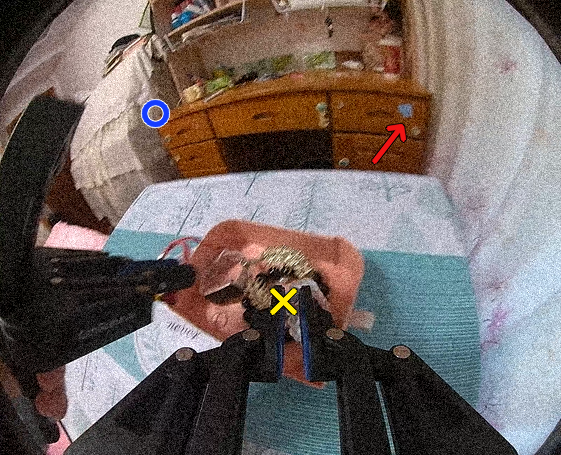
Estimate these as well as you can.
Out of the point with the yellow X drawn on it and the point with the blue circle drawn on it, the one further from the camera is the point with the blue circle drawn on it.
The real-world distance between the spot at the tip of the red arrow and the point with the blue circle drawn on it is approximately 119.8cm.
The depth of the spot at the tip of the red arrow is 59.5cm.
